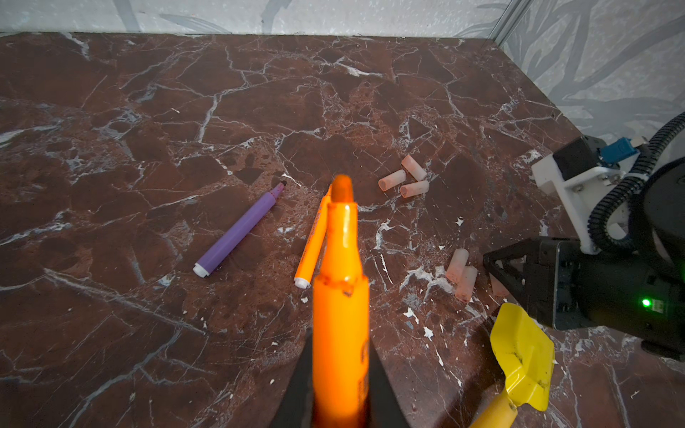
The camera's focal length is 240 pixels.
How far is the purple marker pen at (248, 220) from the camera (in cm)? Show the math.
True span ≈ 11.8 cm
Opposite edges: (197, 274), (284, 184)
Span in the image = √((284 − 197)² + (274 − 184)²) = 125 px
Distance = focal length × true span ÷ span in the image = 240 × 11.8 ÷ 125 = 22.7 cm
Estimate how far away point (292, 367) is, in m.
0.203
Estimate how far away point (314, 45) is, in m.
0.429
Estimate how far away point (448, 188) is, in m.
0.338
